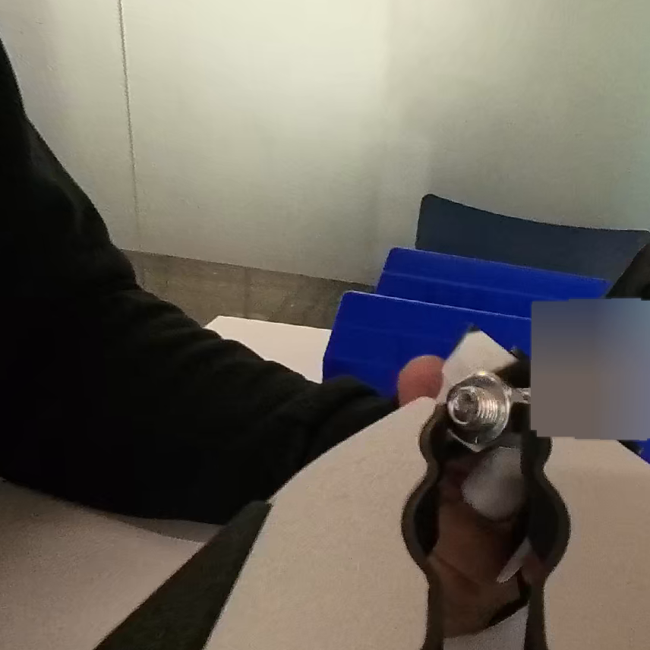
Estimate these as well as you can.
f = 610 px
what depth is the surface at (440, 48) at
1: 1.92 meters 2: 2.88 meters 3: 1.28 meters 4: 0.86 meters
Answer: 3
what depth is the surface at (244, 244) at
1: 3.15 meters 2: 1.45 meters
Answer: 2
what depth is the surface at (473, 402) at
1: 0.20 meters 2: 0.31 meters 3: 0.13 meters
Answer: 3
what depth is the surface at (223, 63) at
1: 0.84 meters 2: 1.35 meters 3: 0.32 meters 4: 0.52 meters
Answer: 2
